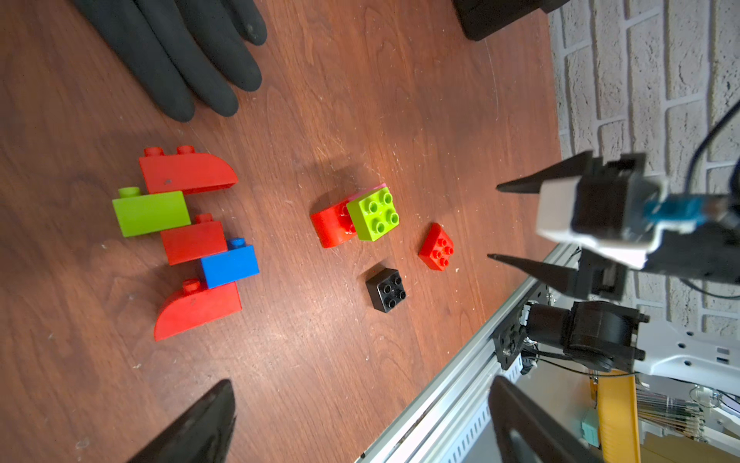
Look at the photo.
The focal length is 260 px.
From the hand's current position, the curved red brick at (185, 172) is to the left.
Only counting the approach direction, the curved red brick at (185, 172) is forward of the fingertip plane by 91 millimetres.
